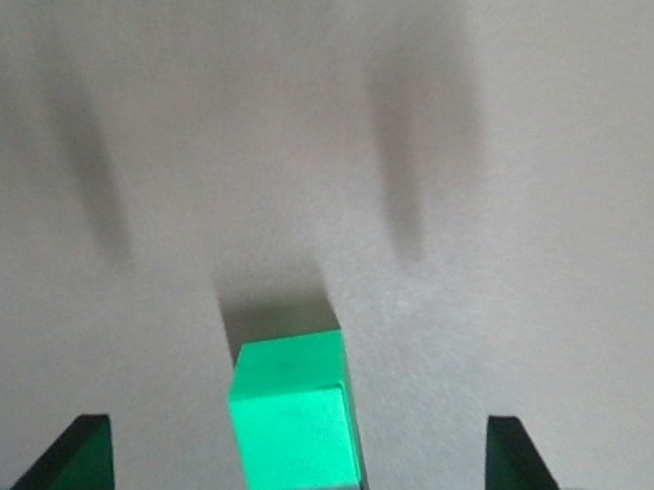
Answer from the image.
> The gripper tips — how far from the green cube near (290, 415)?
1.3 cm.
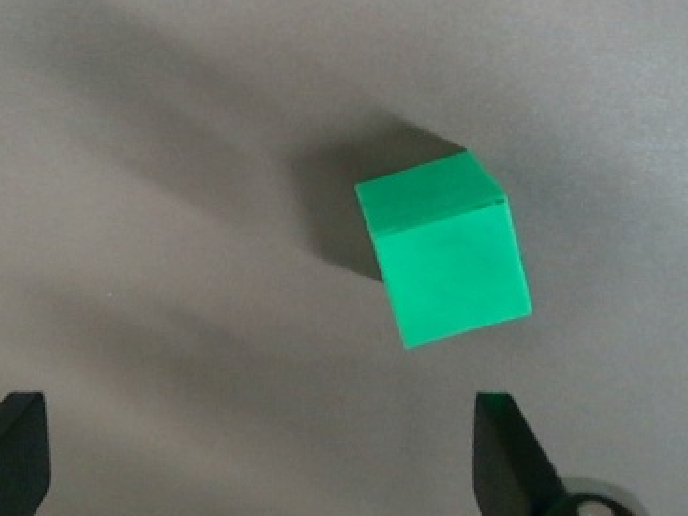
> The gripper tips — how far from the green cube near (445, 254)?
5.9 cm.
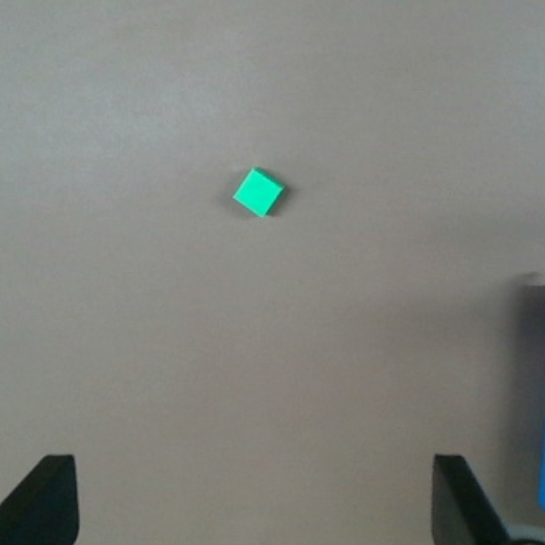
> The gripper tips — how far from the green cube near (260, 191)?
42.5 cm.
